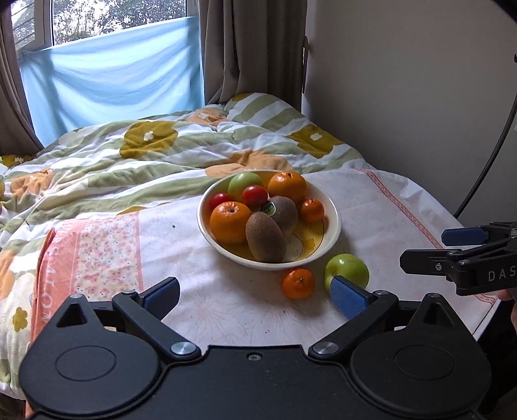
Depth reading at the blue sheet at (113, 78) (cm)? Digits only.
106.8
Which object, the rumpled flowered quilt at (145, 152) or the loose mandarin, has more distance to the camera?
rumpled flowered quilt
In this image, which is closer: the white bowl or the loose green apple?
loose green apple
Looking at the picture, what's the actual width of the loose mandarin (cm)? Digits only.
3.9
